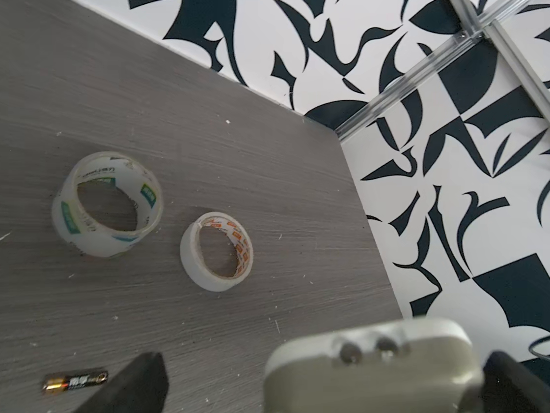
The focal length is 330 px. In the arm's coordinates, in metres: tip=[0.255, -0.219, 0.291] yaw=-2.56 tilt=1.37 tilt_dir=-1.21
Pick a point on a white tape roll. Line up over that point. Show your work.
White tape roll: pixel (109, 167)
Spot straight below the gripper: (316, 375)
Gap right in the picture ≈ -0.055 m
Gap up in the picture ≈ 0.231 m
Picture right, in the arm's axes = (cos(yaw), sin(yaw)) = (cos(-2.56), sin(-2.56)) = (-0.836, -0.549)
Picture up, in the arm's axes = (-sin(yaw), cos(yaw)) = (0.549, -0.836)
Move = gap right × picture right + gap up × picture up = -0.055 × (-0.836, -0.549) + 0.231 × (0.549, -0.836) = (0.173, -0.163) m
New position = tip + move = (0.255, -0.219) + (0.173, -0.163) = (0.428, -0.382) m
Length of the move = √(0.173² + (-0.163)²) = 0.238 m
Lined up before moving (within 0.02 m)? 0.238 ≥ 0.02, so no
